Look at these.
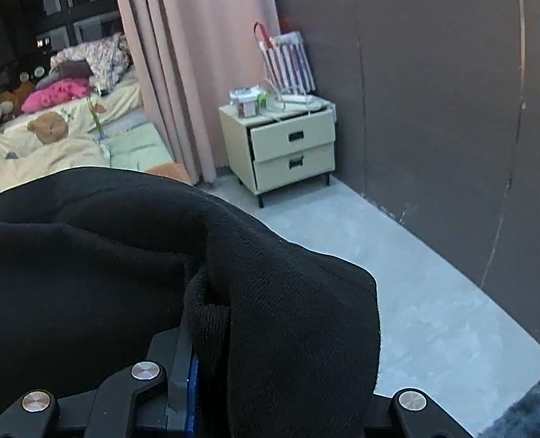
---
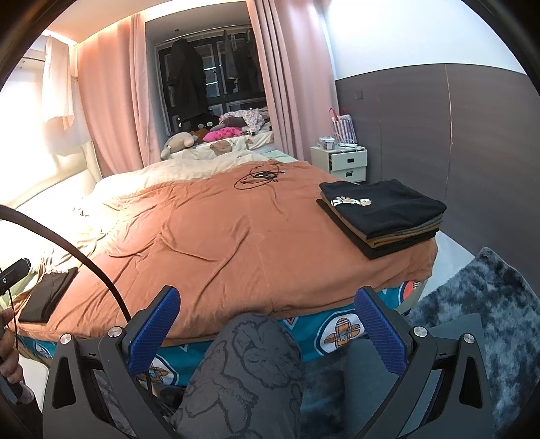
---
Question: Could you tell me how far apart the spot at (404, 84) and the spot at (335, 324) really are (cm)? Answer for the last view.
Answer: 144.5 centimeters

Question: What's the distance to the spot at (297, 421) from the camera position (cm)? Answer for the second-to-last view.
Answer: 6.4 centimeters

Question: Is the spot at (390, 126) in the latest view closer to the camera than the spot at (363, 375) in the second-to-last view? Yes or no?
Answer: no

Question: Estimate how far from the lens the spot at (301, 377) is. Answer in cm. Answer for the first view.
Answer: 7.1 centimeters

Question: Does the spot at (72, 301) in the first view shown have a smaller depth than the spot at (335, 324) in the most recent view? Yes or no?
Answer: yes

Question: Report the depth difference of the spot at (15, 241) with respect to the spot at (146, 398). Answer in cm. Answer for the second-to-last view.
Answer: 4.6 centimeters

